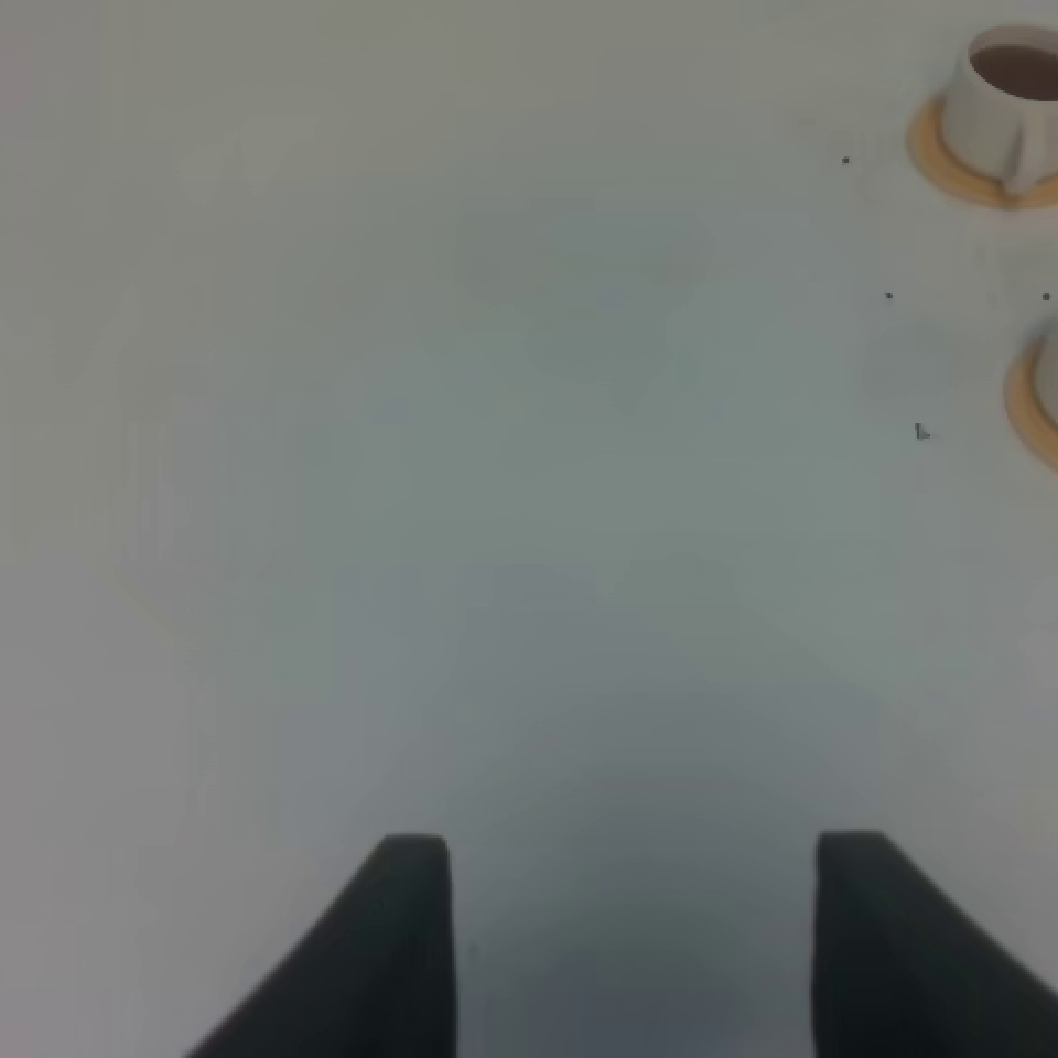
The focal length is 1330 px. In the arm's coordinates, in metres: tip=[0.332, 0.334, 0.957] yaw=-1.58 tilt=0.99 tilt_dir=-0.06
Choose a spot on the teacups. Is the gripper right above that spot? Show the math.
Teacups: at (1028, 100)
Where the gripper would land: below the picture
Gap right in the picture ≈ 0.149 m
Gap up in the picture ≈ 0.317 m
Picture right, in the arm's axes = (cos(yaw), sin(yaw)) = (cos(-1.58), sin(-1.58)) = (-0.009, -1.000)
Picture up, in the arm's axes = (-sin(yaw), cos(yaw)) = (1.000, -0.009)
Move = gap right · picture right + gap up · picture up = 0.149 · (-0.009, -1.000) + 0.317 · (1.000, -0.009) = (0.316, -0.152) m
Goal = tip + move = (0.332, 0.334) + (0.316, -0.152) = (0.648, 0.182) m
Distance to move = √(0.316² + (-0.152)²) = 0.351 m
Lined up (within 0.02 m)? 0.351 ≥ 0.02, so no
